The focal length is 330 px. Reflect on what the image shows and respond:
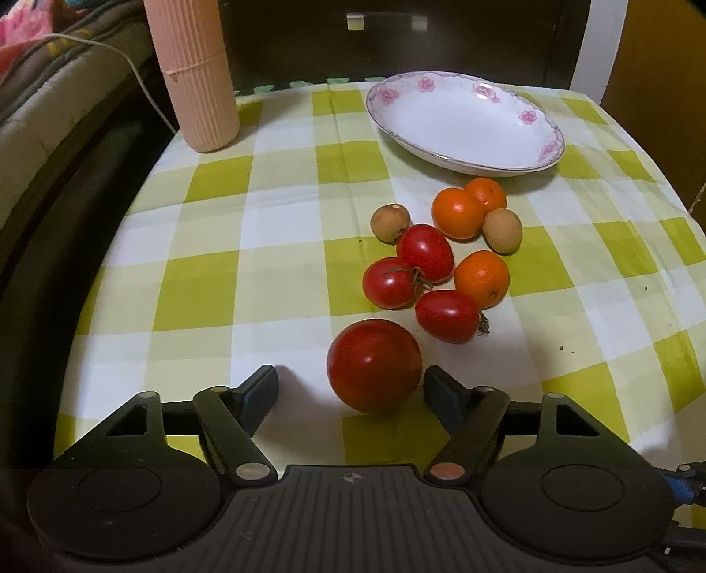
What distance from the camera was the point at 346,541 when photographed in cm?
4.2

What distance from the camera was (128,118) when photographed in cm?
25.7

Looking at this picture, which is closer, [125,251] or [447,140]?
[125,251]

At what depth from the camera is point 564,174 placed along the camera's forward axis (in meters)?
0.247

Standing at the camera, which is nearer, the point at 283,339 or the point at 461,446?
the point at 461,446

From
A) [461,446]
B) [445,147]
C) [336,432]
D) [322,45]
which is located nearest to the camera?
[461,446]

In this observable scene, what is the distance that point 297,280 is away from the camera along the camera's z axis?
0.193m

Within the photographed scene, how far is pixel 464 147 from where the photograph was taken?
25.4cm

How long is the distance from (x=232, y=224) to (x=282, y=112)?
0.544 feet

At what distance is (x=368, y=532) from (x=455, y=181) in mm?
248

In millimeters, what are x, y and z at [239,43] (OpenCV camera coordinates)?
(-132, -299, 284)

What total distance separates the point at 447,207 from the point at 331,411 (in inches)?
5.39

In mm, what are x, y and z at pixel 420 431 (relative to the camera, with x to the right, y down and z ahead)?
(33, 64, 147)

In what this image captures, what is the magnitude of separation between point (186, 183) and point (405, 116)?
0.207 meters

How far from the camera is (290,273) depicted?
0.641 ft

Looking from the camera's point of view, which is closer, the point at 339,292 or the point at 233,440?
the point at 233,440

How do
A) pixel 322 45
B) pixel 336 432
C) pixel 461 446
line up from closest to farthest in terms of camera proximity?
pixel 461 446 < pixel 336 432 < pixel 322 45

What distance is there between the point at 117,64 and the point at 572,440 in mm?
425

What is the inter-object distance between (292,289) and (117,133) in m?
0.267

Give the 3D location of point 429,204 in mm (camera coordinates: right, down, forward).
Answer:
(55, -67, 225)

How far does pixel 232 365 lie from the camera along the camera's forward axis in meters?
0.164

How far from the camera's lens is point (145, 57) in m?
0.257

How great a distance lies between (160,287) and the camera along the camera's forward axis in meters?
0.190
